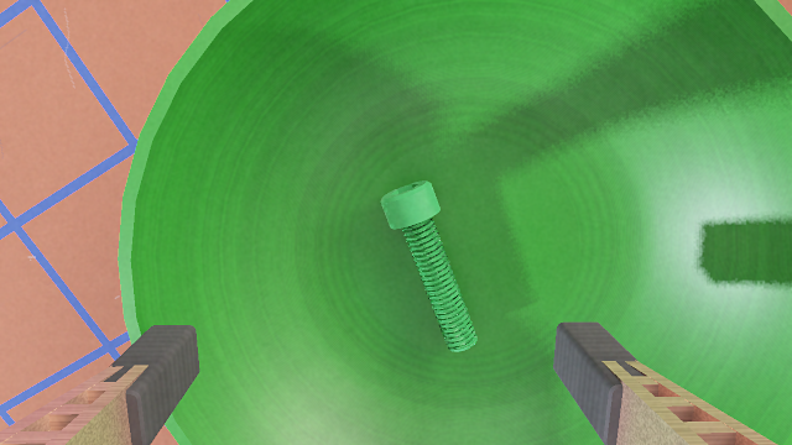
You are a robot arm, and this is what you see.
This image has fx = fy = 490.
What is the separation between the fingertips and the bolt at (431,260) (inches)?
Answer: roughly 1.3 in
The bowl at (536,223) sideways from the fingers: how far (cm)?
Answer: 4.8 cm to the right, roughly.
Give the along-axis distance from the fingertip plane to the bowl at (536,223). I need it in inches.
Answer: Approx. 1.4 in.
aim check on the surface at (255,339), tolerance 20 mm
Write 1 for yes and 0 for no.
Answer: 0
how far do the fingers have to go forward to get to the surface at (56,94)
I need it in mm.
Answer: 48 mm.
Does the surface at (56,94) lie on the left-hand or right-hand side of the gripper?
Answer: Left for the surface at (56,94).
